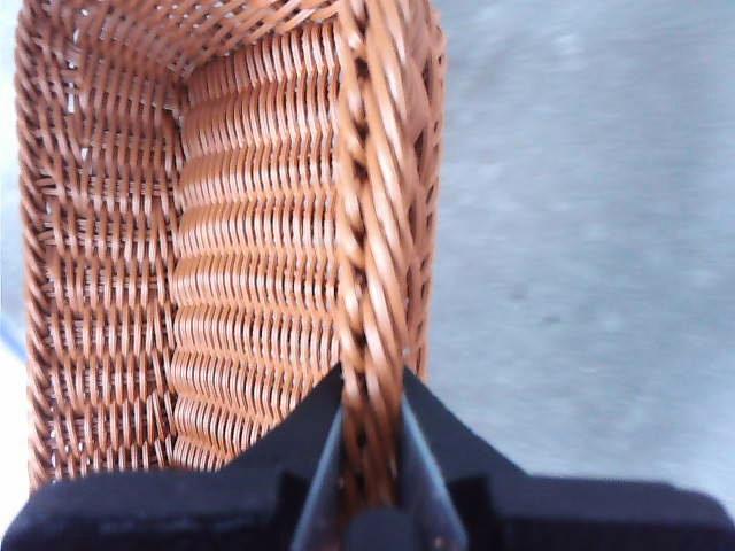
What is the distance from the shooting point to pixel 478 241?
335mm

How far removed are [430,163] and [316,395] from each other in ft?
0.231

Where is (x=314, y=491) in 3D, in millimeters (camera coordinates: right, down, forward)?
(-8, 27, 64)

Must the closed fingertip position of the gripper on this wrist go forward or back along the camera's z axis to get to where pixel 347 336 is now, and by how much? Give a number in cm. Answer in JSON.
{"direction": "back", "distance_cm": 3.1}

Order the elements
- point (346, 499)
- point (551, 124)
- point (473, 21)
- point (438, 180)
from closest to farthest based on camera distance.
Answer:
1. point (346, 499)
2. point (438, 180)
3. point (551, 124)
4. point (473, 21)

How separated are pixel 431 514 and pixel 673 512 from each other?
3.1 centimetres

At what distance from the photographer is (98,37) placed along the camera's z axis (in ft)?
0.722

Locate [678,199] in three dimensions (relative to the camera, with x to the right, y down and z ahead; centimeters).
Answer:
(17.4, -4.3, 30.1)

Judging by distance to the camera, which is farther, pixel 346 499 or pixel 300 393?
pixel 300 393

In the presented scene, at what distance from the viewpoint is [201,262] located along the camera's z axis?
228mm

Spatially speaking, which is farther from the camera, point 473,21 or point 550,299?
point 473,21

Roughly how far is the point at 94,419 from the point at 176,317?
0.173 ft

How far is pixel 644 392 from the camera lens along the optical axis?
296mm

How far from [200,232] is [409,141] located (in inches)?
6.03

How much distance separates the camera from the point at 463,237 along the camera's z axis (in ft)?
1.109

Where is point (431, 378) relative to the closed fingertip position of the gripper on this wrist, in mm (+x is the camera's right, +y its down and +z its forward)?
(36, 42, 202)

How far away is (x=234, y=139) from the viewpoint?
0.737 feet

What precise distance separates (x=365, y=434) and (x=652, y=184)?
274 millimetres

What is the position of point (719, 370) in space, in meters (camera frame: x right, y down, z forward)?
(0.189, 0.053, 0.286)

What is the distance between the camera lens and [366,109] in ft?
0.340

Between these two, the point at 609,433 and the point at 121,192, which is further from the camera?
the point at 609,433

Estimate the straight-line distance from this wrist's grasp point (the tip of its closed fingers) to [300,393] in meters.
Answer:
0.062

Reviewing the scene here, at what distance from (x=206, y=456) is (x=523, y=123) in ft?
0.873

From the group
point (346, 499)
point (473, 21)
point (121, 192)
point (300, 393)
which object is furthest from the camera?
point (473, 21)

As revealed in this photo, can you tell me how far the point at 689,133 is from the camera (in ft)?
0.992

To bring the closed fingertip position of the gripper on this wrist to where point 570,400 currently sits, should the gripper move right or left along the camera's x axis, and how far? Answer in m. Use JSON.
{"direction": "right", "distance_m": 0.115}

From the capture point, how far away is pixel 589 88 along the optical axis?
0.323 meters
